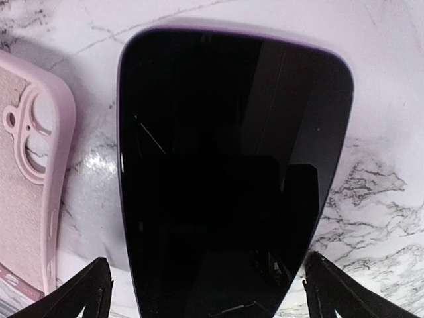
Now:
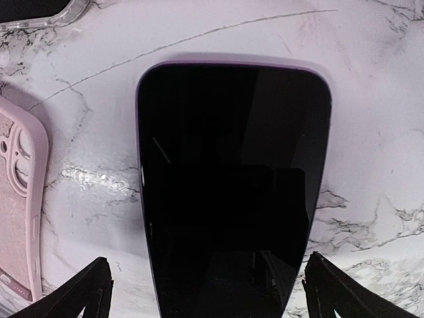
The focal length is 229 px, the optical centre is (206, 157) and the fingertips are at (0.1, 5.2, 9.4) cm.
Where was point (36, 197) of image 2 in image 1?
[56, 183]
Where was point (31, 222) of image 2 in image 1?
[49, 215]
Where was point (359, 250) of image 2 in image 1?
[406, 235]
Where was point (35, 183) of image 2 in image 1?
[57, 164]
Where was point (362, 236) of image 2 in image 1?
[411, 221]
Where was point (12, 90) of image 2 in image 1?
[25, 46]
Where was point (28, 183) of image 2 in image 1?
[48, 165]
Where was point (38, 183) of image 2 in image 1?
[61, 165]
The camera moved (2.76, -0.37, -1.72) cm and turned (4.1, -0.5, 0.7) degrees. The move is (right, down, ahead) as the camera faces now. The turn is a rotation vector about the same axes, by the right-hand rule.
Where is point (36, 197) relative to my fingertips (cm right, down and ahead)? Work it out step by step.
Same point in image 1: (56, 183)
Lens distortion: too large to triangulate
Estimated depth ≈ 8.8 cm
Right of the camera ≈ -8.3 cm
Down from the camera ≈ 1.9 cm
Offset = (right, down, depth) - fingertips = (-8.3, 1.9, 8.8) - (0.1, 5.2, 9.4) = (-8.4, -3.3, -0.6) cm
Would the fingertips close on that exact spot? no
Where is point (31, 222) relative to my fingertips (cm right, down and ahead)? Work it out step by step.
Same point in image 1: (49, 215)
Lens distortion: too large to triangulate
Estimated depth ≈ 9.0 cm
Right of the camera ≈ -8.9 cm
Down from the camera ≈ 3.3 cm
Offset = (right, down, depth) - fingertips = (-8.9, 3.3, 9.0) - (0.1, 5.2, 9.4) = (-9.0, -1.9, -0.4) cm
Would the fingertips close on that exact spot? no
